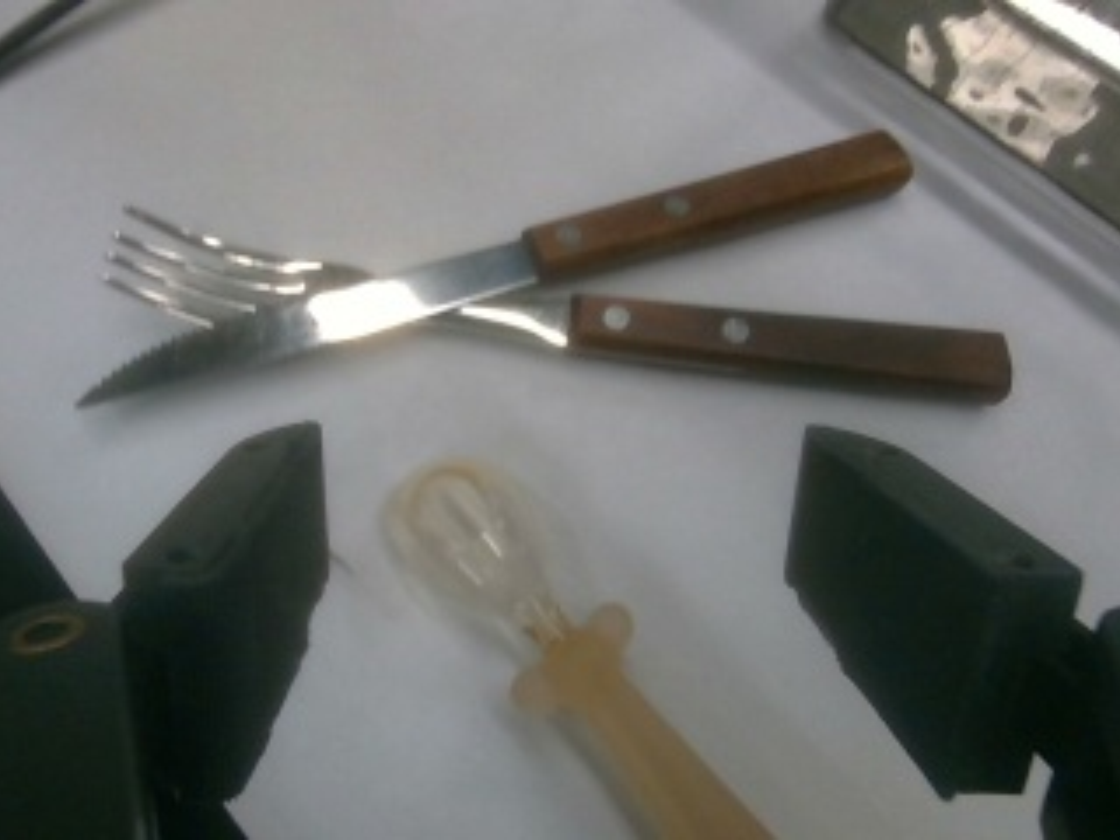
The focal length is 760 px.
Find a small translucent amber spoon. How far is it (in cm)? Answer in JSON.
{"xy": [467, 533], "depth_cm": 16.6}
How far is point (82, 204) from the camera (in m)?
0.20
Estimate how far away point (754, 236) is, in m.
0.19
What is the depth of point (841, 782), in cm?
14.7
